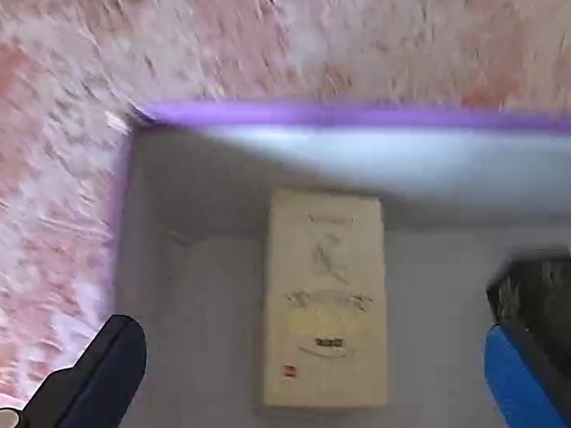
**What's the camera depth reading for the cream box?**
It's about 7.8 inches away.

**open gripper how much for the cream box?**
Maybe 2.0 inches.

